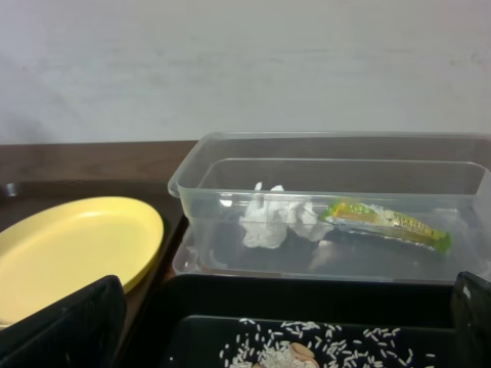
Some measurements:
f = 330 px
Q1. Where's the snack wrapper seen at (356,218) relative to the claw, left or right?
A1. Right

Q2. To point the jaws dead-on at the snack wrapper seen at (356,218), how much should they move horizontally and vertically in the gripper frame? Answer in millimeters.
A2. Right 63 millimeters; down 74 millimeters

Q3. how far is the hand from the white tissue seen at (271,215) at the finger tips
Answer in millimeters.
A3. 191 millimeters

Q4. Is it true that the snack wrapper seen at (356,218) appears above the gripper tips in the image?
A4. Yes

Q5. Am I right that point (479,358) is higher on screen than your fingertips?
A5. No

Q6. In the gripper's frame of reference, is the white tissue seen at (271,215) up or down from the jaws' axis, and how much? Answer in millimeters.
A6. Down 73 millimeters

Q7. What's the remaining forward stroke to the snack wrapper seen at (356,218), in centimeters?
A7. 17.3 centimeters

